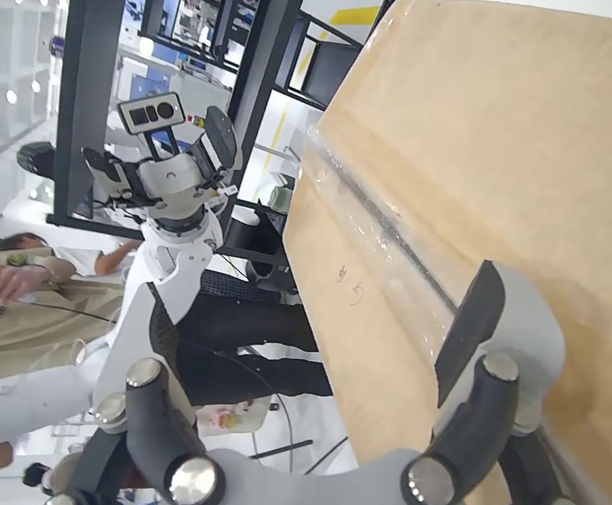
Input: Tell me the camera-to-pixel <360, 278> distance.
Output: 8.3 in.
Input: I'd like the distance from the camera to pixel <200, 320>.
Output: 36.0 in.
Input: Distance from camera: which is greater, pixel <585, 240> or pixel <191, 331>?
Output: Pixel <191, 331>.
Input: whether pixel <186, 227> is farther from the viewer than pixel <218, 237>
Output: No.
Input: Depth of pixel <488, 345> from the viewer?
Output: 2.8 in.
